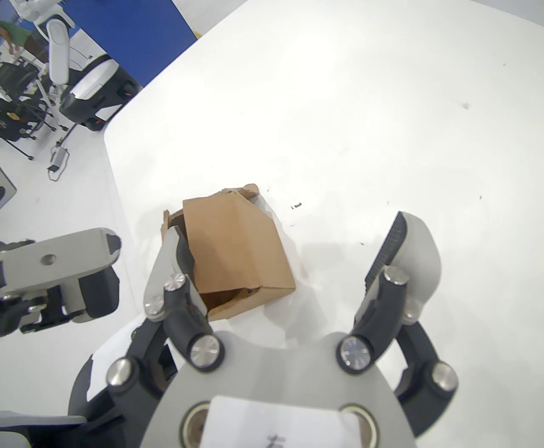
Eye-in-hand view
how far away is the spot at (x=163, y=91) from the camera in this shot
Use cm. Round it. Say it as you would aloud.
forty-one centimetres
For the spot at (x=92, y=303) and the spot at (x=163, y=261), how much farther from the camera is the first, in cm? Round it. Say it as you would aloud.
seven centimetres
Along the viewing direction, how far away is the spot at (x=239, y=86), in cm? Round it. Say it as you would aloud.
thirty-four centimetres
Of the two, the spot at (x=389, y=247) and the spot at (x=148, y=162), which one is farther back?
the spot at (x=148, y=162)
